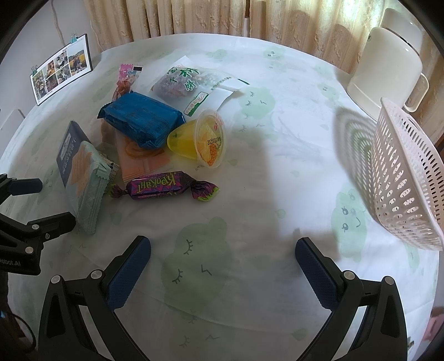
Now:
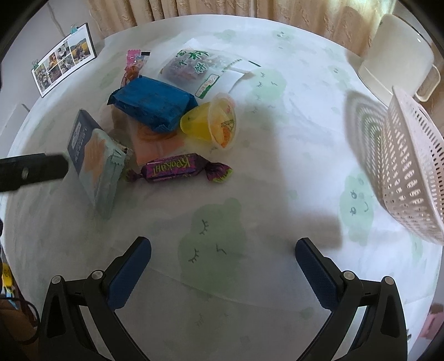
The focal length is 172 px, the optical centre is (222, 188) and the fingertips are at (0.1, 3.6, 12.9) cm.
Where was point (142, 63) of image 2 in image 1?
[134, 78]
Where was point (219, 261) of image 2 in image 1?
[204, 282]
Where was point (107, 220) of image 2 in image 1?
[90, 235]
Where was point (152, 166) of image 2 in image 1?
[137, 182]
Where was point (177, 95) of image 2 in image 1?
[165, 111]
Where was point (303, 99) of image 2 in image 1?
[292, 117]
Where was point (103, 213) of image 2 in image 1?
[87, 228]
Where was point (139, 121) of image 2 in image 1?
[127, 136]
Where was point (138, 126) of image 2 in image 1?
[125, 141]
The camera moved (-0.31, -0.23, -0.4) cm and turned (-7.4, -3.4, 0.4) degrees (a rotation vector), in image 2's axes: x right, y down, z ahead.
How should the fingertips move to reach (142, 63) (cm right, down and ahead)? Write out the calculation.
In image 1: (134, 78)
Lens distortion: too large to triangulate
Depth ≈ 14.0 cm
Right of the camera ≈ -9.1 cm
Down from the camera ≈ -14.1 cm
Offset = (right, down, depth) − fingertips = (-9.1, -14.1, 14.0) − (0.1, 3.6, 12.9) = (-9.2, -17.7, 1.1) cm
Is that point where the fingertips would close? no
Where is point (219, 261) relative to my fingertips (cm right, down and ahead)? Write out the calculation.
In image 1: (204, 282)
Lens distortion: too large to triangulate
Depth ≈ 11.1 cm
Right of the camera ≈ -0.2 cm
Down from the camera ≈ 5.1 cm
Offset = (right, down, depth) − fingertips = (-0.2, 5.1, 11.1) − (0.1, 3.6, 12.9) = (-0.3, 1.5, -1.8) cm
Is that point where the fingertips would close? yes
